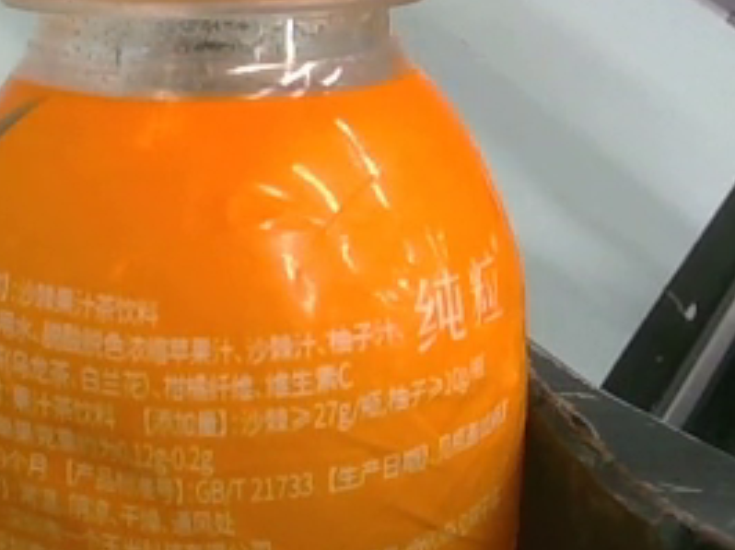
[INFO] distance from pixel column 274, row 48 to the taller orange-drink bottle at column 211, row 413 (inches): 1.3
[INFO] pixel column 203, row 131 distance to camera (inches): 3.5
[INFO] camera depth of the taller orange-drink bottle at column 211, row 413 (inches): 3.3
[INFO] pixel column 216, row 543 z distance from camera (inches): 3.4
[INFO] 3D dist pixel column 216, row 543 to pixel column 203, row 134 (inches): 1.3
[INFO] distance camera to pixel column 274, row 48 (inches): 3.7
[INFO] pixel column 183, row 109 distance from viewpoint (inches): 3.5
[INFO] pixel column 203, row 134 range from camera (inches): 3.5
